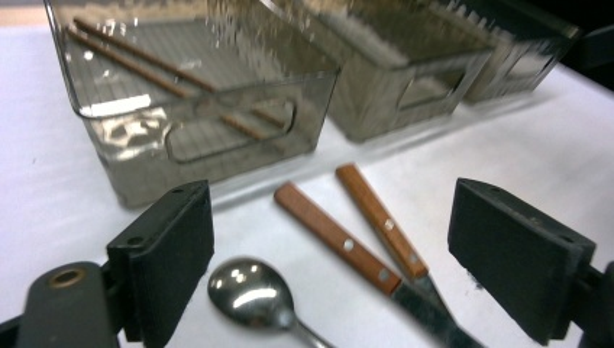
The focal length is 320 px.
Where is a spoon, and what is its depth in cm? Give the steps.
Position in the image: (249, 295)
Edge pixels: (263, 328), (285, 283)
Span in pixels = sqrt((285 - 263)^2 + (328 - 283)^2) = 50 px
Physical span ≈ 2.6 cm
Distance from the camera = focal length * physical span / span in pixels = 320 * 2.6 / 50 = 16.6 cm
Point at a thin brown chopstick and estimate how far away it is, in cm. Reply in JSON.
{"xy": [84, 26], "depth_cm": 31.8}
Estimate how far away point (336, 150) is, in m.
0.271
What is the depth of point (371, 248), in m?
0.212
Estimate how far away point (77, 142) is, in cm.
22.6
